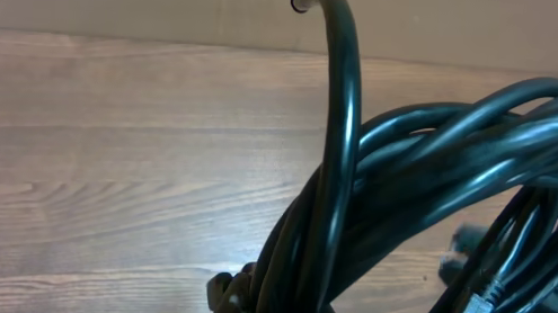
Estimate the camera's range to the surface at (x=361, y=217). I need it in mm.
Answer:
82 millimeters
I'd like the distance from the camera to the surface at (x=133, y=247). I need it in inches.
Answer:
20 inches
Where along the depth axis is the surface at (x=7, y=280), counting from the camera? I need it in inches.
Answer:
18 inches
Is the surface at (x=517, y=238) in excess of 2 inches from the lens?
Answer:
yes
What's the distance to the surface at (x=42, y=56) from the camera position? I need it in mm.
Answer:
581 millimeters
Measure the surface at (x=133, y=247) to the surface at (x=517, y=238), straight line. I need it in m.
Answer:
0.49 meters
